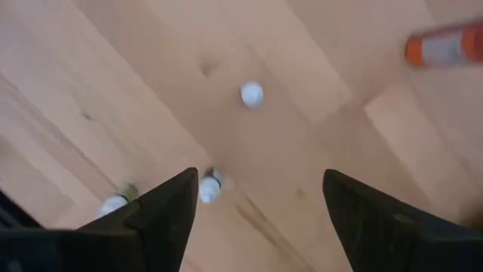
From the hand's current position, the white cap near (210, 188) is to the left.
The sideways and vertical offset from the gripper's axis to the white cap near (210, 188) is 3.7 centimeters left and 5.5 centimeters down.
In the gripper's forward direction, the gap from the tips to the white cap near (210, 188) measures 7.9 centimeters.
